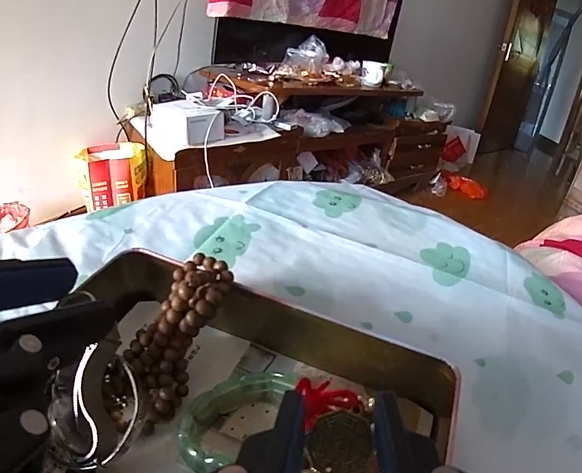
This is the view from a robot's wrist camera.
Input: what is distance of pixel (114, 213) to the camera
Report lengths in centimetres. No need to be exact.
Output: 33 centimetres
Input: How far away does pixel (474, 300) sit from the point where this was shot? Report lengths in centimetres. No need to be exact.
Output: 27 centimetres
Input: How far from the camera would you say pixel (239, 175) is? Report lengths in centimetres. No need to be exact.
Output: 124 centimetres
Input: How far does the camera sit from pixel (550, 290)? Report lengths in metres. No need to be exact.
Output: 0.29 metres
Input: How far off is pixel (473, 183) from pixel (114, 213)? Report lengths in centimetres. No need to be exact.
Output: 222 centimetres
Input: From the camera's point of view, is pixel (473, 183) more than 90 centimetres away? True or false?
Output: True
